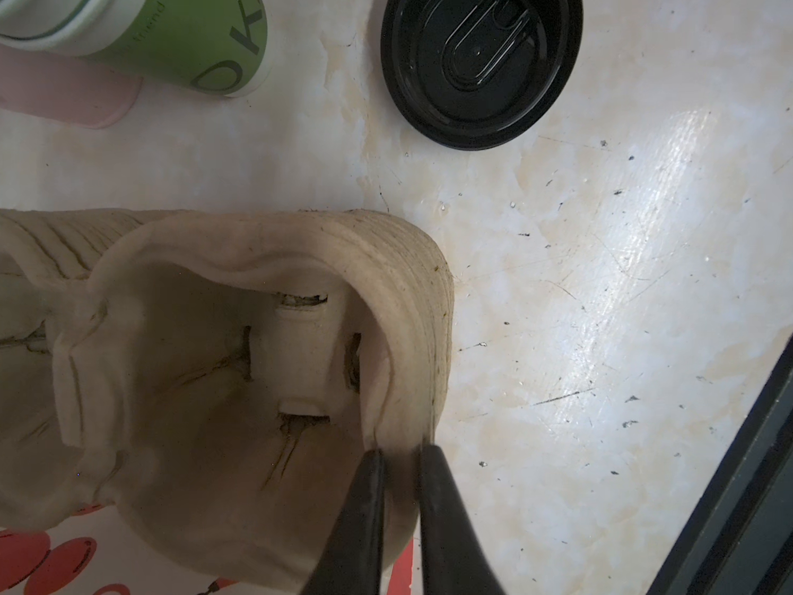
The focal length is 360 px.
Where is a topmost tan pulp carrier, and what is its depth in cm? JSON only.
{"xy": [170, 362], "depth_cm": 12.3}
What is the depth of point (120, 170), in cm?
24.8
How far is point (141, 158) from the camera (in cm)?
24.4
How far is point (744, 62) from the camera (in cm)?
17.4
